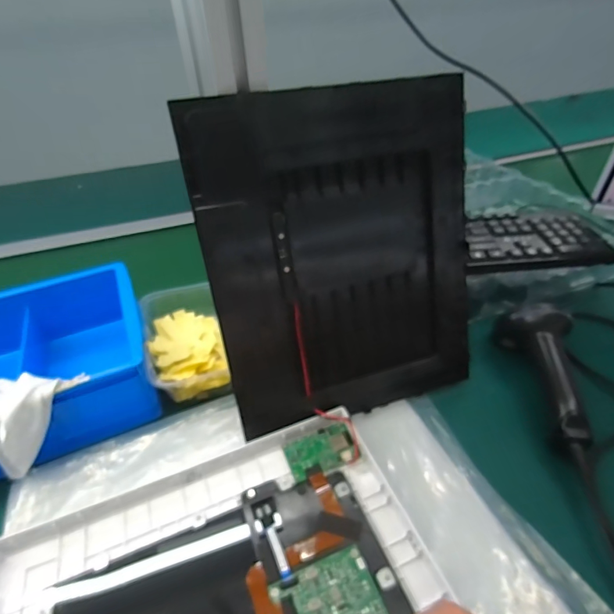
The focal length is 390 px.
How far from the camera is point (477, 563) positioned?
0.29 meters

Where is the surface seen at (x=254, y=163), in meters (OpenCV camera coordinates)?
(-0.040, -0.110, 0.301)

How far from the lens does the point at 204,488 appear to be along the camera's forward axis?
340 millimetres

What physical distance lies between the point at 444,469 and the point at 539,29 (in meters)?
0.64

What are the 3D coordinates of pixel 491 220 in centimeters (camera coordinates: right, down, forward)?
(25.0, -11.8, 53.5)

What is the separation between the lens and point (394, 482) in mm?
340

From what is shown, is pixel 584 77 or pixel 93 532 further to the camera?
pixel 584 77

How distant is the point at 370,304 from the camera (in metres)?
0.37

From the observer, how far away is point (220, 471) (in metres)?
0.35

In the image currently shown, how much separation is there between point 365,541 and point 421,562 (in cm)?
4.2

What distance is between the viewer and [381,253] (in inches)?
14.11

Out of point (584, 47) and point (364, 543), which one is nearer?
point (364, 543)

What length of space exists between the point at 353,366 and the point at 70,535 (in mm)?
272

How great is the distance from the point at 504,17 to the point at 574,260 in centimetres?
42.5

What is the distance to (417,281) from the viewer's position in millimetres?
376

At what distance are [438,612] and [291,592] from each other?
0.11 metres

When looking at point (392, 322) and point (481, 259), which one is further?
point (481, 259)

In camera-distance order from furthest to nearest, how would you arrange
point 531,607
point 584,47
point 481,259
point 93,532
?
point 584,47 → point 481,259 → point 93,532 → point 531,607

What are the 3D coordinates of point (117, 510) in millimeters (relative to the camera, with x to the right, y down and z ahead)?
(-157, 168, 325)

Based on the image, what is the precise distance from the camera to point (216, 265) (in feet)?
1.01

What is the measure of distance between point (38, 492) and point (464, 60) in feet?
2.88

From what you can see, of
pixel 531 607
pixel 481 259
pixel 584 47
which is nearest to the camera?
pixel 531 607

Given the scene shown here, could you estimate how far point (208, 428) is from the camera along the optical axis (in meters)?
0.38
